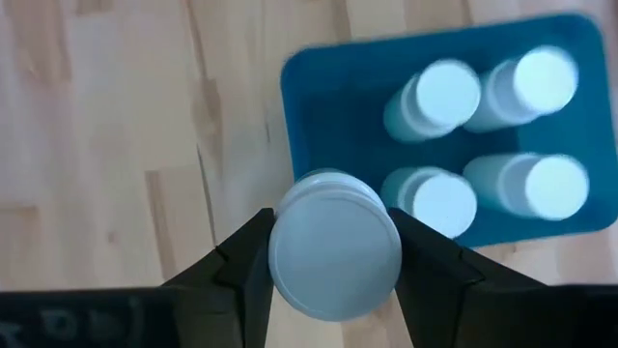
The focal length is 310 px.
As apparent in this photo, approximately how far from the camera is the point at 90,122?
247 millimetres

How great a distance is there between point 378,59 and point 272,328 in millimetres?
224

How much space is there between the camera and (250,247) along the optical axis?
7.7 centimetres

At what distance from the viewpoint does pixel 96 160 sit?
0.247 m

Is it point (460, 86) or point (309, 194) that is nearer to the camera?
point (309, 194)

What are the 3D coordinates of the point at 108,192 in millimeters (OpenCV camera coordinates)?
(-158, 17, 247)

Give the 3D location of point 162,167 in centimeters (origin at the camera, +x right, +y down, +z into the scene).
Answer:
(-11.5, -0.3, 24.8)

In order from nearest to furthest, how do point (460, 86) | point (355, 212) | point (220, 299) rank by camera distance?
1. point (220, 299)
2. point (355, 212)
3. point (460, 86)

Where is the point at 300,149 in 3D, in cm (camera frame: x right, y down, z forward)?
(-0.5, -1.7, 24.5)

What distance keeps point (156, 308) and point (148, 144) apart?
0.790 ft

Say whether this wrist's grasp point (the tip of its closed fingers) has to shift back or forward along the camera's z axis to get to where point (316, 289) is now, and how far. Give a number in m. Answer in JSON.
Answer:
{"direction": "back", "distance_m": 0.026}

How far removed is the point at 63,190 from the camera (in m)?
0.247

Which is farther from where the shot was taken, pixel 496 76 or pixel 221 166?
pixel 221 166

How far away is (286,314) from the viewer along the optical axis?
9.95 inches

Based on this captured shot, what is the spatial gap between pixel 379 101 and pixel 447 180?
0.314ft

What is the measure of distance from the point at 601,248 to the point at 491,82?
0.593ft

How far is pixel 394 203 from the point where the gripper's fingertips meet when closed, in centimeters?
10.1

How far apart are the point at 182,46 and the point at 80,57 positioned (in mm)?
81

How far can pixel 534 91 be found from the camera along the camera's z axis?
0.174 m

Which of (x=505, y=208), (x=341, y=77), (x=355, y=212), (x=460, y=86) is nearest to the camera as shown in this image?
(x=355, y=212)

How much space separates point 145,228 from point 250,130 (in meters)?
0.114

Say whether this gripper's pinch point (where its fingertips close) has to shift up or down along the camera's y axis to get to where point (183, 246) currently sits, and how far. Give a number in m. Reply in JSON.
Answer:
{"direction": "down", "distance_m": 0.041}

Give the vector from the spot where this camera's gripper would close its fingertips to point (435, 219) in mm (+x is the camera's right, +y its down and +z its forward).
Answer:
(61, 9, 67)

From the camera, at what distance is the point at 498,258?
0.251 metres

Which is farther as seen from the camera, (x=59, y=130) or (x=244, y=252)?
(x=59, y=130)

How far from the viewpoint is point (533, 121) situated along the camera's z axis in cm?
24.5

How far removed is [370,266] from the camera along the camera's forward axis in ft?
0.271
